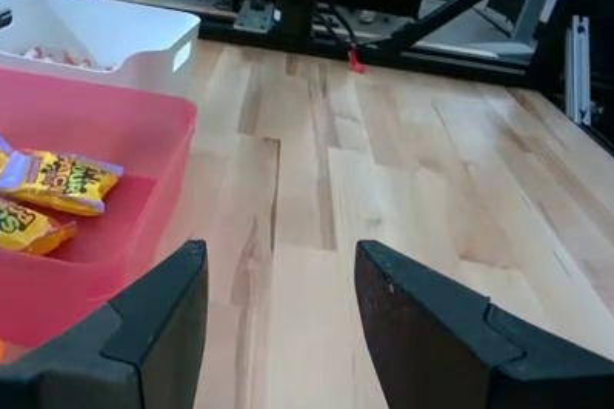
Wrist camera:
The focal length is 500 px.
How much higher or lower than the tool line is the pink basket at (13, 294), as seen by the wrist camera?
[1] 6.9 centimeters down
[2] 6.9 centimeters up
[1] 6.9 centimeters down
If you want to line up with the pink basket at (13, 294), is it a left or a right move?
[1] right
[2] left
[2] left
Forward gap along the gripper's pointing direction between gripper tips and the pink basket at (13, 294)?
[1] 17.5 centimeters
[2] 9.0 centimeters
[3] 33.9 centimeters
[2] 9.0 centimeters
